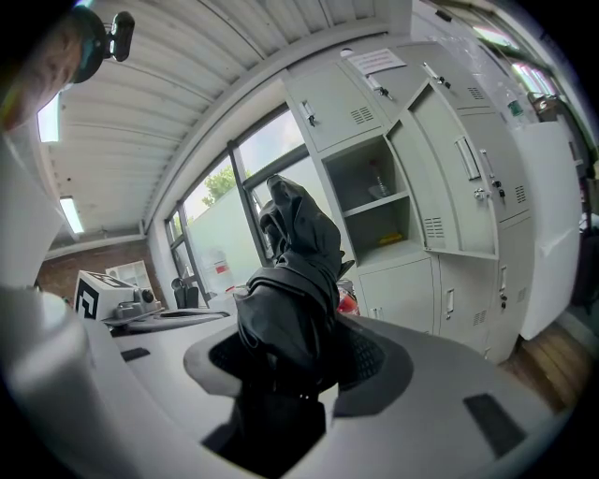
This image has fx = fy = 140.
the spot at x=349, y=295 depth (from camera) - 1036 millimetres
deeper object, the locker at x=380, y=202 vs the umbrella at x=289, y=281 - the locker
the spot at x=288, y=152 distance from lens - 1240 millimetres
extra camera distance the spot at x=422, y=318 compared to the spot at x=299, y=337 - 323 millimetres
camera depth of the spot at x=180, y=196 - 2089 millimetres
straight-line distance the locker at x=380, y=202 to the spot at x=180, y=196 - 3054 millimetres
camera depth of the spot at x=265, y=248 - 1479 millimetres
